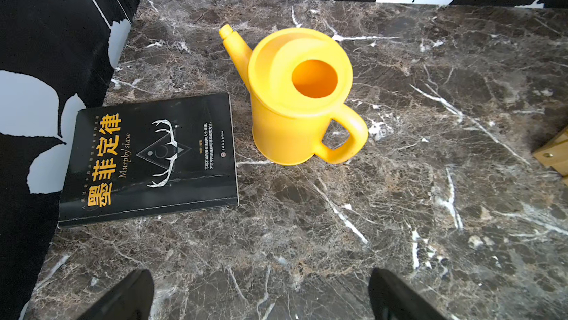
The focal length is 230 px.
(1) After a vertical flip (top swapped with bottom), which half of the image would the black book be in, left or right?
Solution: Left
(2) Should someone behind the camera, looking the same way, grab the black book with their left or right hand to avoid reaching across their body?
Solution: Left
